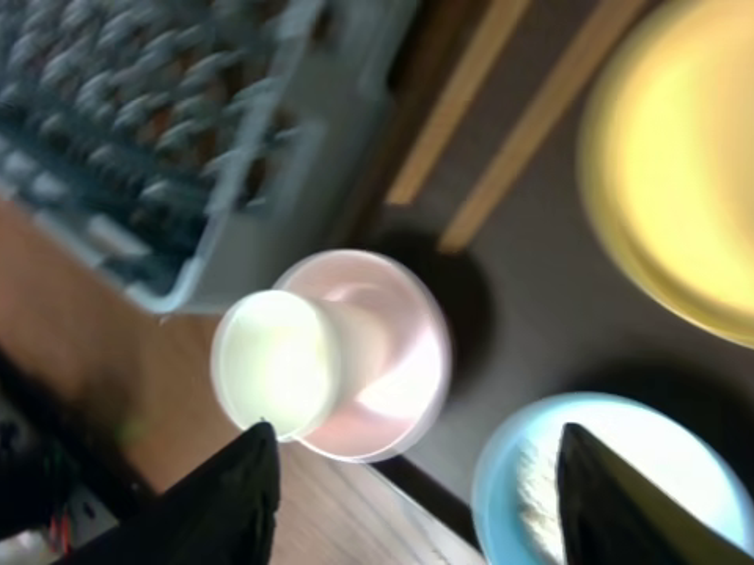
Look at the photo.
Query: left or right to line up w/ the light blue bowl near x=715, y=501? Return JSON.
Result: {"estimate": "right"}
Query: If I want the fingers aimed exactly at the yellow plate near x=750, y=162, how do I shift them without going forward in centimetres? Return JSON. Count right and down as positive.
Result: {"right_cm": 17.0, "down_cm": -1.9}
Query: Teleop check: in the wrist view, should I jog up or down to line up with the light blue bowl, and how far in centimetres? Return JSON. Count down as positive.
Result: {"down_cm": 11.3}
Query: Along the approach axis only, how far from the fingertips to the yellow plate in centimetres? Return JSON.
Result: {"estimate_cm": 18.6}
